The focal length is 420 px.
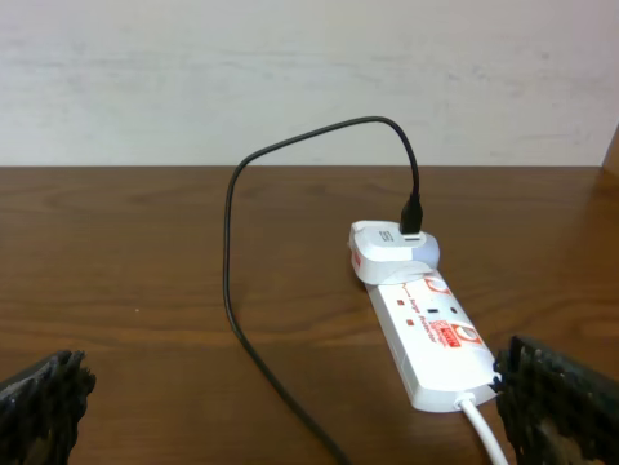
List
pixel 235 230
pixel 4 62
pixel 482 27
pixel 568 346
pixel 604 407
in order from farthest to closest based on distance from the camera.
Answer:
1. pixel 482 27
2. pixel 4 62
3. pixel 235 230
4. pixel 568 346
5. pixel 604 407

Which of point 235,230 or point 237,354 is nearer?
point 237,354

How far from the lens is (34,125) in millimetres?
533

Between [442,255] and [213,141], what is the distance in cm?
34.0

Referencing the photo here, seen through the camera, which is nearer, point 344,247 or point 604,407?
point 604,407

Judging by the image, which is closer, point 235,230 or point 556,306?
point 556,306

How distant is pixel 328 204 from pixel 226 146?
18.1 centimetres

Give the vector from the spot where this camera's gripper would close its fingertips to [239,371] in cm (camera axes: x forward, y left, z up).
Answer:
(20.0, 4.3, -6.4)

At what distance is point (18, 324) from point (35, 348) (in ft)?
0.11

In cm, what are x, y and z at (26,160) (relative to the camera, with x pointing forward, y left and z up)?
(55.6, 39.7, 10.0)

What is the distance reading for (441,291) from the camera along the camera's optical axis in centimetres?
34.5

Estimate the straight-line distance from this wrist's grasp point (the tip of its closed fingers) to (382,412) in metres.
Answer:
0.21

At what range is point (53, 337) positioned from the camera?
0.31m

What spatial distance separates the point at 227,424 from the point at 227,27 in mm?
451

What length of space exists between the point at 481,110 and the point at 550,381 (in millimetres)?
608

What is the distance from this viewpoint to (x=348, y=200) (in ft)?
1.73

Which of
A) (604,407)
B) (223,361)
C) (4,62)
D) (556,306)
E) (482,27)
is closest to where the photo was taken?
(604,407)

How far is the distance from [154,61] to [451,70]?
1.296ft

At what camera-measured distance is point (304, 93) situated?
565mm

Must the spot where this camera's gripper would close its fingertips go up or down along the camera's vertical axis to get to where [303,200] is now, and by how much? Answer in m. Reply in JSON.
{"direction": "up", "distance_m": 0.073}

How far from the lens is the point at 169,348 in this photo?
1.012 feet

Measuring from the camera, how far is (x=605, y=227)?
0.52 meters

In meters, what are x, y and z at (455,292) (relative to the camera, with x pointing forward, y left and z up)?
(0.390, -0.132, -0.055)

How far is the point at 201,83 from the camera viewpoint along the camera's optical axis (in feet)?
1.76

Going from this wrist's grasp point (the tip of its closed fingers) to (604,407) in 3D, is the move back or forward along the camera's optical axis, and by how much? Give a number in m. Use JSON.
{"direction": "back", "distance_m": 0.027}

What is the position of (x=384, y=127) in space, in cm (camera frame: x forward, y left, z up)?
(61.4, -10.8, 15.2)

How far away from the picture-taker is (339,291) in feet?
1.24
